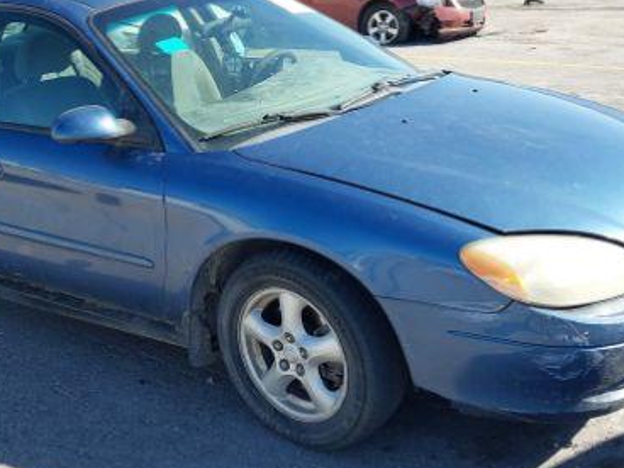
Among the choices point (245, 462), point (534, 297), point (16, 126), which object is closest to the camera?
point (534, 297)

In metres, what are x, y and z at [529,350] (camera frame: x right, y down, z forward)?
(0.63, 0.34, 2.62)

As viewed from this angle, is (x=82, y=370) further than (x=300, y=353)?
Yes

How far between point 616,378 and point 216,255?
1365 millimetres

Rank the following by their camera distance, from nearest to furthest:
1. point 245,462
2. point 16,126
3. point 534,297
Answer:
point 534,297, point 245,462, point 16,126

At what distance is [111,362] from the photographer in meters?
3.83

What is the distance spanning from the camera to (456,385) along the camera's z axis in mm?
2757

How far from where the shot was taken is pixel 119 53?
3432 millimetres

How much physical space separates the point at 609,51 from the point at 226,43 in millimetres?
8718

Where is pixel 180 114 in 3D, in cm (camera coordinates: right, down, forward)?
(-50, -46, 332)

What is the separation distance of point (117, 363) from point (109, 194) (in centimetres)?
88

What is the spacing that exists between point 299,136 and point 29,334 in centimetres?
178

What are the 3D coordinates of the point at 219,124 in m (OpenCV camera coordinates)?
(-0.35, -0.42, 3.33)

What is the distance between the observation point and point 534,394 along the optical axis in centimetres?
267

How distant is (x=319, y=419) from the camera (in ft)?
10.1

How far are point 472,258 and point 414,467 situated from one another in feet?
2.73

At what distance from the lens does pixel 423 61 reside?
36.4 feet

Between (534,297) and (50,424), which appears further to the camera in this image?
(50,424)

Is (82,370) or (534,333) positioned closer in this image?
(534,333)

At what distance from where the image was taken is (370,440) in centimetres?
319

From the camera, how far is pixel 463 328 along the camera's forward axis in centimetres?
268

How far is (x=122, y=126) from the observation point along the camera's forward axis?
3.23 metres

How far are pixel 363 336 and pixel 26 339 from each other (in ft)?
6.40
